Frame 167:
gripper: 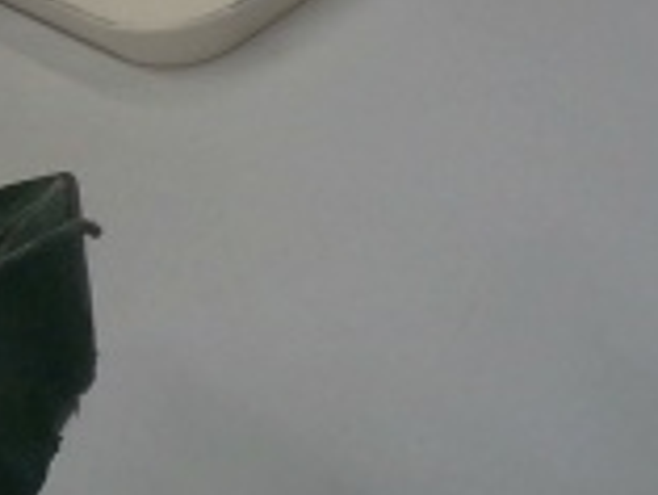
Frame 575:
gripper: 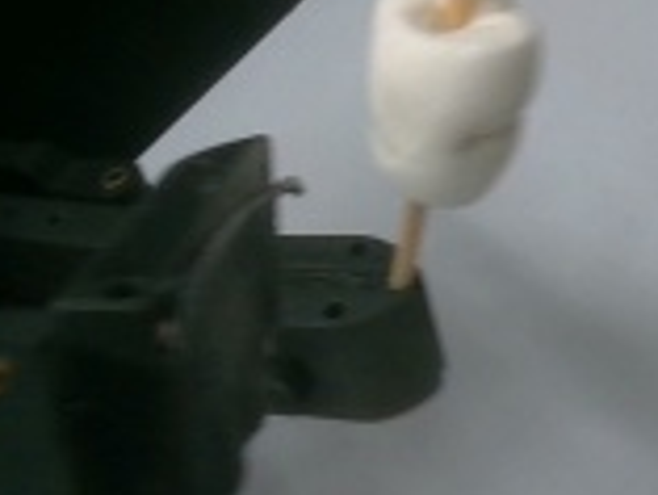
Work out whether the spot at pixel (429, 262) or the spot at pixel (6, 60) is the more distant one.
the spot at pixel (6, 60)

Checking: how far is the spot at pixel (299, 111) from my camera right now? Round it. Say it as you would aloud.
forty centimetres

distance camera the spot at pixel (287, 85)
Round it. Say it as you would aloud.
forty-two centimetres

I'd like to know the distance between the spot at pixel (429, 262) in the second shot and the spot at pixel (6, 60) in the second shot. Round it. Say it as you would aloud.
eighty-eight centimetres

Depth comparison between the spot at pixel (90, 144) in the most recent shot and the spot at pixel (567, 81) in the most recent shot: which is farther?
the spot at pixel (90, 144) in the most recent shot

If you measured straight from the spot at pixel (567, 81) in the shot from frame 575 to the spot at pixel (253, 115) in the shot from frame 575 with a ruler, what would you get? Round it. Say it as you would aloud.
seventeen centimetres

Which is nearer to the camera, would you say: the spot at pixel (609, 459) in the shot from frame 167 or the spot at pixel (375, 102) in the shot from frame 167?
the spot at pixel (609, 459) in the shot from frame 167

